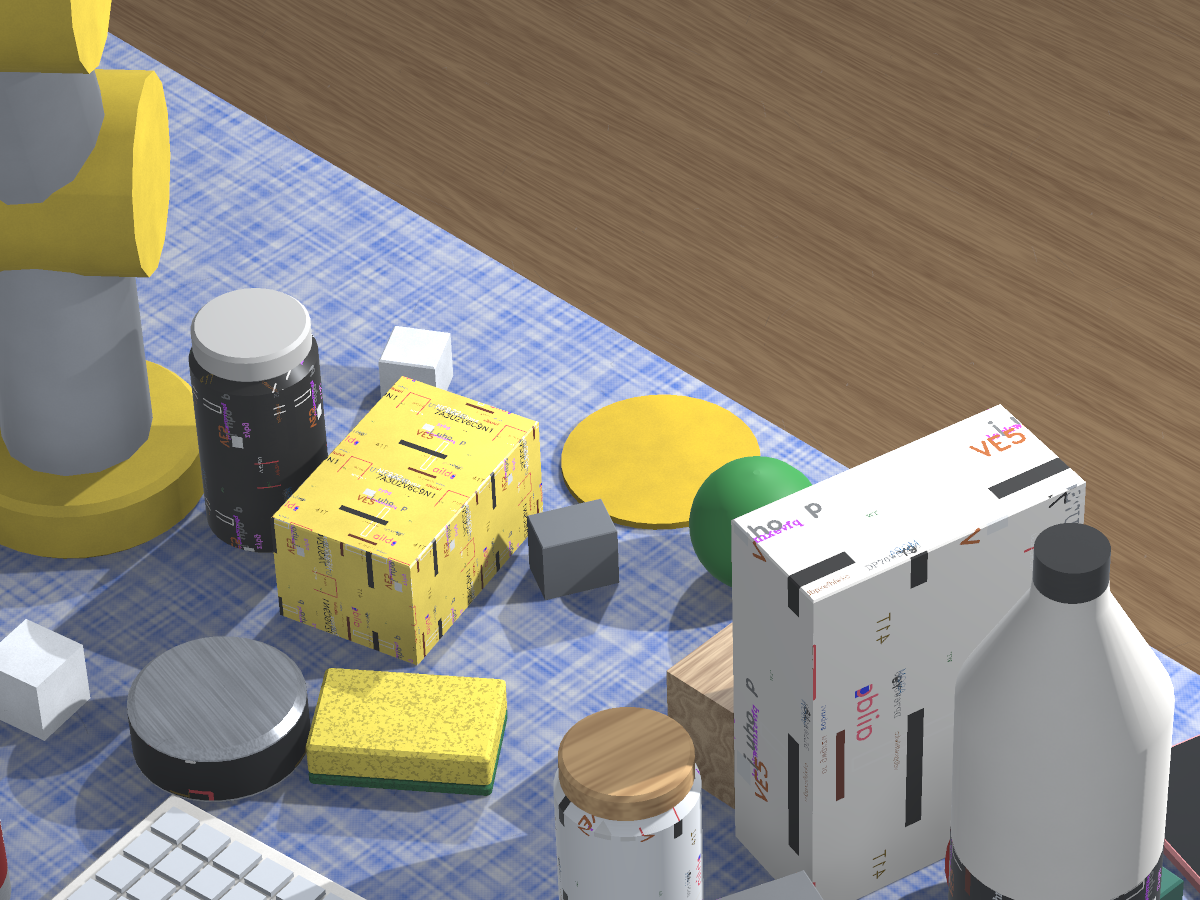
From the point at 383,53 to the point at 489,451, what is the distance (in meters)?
1.51

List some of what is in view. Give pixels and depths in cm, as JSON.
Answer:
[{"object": "bottle", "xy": [1061, 741], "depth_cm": 172.4}]

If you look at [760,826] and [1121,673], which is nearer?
[1121,673]

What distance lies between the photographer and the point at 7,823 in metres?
2.05

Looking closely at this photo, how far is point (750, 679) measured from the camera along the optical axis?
6.391 ft

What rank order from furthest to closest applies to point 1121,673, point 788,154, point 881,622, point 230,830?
point 788,154 > point 230,830 > point 881,622 > point 1121,673

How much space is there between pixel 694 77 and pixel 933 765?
1671 millimetres

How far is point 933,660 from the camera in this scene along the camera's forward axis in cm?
192.8

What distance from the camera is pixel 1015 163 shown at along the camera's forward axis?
347.6 centimetres

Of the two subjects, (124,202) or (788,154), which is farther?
(788,154)

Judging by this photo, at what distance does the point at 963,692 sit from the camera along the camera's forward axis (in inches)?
69.07

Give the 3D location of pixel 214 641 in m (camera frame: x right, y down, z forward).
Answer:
(-0.184, 0.091, 2.090)

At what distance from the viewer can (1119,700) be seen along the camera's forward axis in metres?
1.73

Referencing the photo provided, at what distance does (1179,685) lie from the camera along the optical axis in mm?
2098

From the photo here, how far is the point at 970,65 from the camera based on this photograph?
3580mm

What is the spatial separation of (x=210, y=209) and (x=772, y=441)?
0.37 meters

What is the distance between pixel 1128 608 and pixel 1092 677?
1.37 metres

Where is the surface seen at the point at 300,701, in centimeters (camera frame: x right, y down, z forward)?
(-14.1, 11.8, 206.0)
